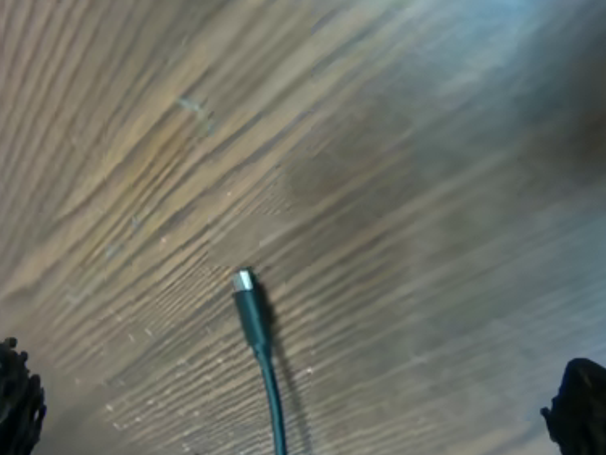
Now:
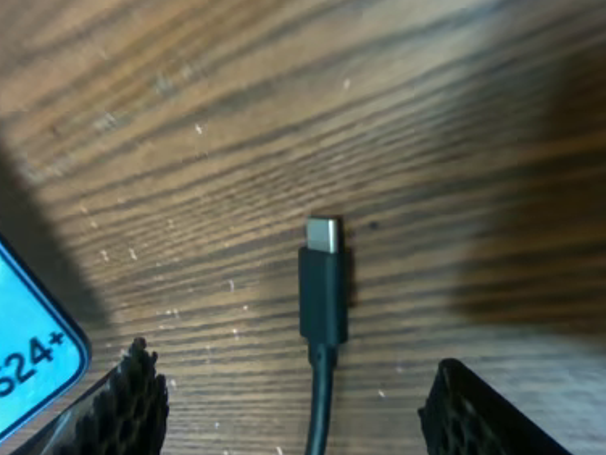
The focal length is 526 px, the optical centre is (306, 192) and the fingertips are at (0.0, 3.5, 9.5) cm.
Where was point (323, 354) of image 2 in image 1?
[260, 350]
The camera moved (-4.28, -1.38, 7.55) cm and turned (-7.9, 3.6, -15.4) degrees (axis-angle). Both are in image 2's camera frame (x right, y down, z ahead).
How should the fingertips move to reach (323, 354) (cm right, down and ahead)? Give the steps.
In image 1: (260, 350)
Lens distortion: small
Corrected for the turn = (260, 350) rotated by (7.9, -3.6, 15.4) degrees = (199, 254)
Disparity in x = 199 - 323 = -124 px
Pixels from centre = 199 - 306 = -107 px
Depth = (focal length · move right - pixels from centre · move ahead) / disparity = (526 · (-4.28) - (-107) · 7.55) / (-124) = (-2251.28 - (-807.85)) / (-124) = -1443.43 / (-124) = 11.6 cm
Right of the camera = (x - centre x) · depth / focal length = (323 - 306) · 11.6 / 526 = 0.4 cm
Down from the camera = (y - centre y) · depth / focal length = (354 - 192) · 11.6 / 526 = 3.6 cm
From the fingertips = (right, down, depth) - fingertips = (0.4, 3.6, 11.6) - (0.0, 3.5, 9.5) = (0.4, 0.1, 2.1) cm
Between the fingers? no
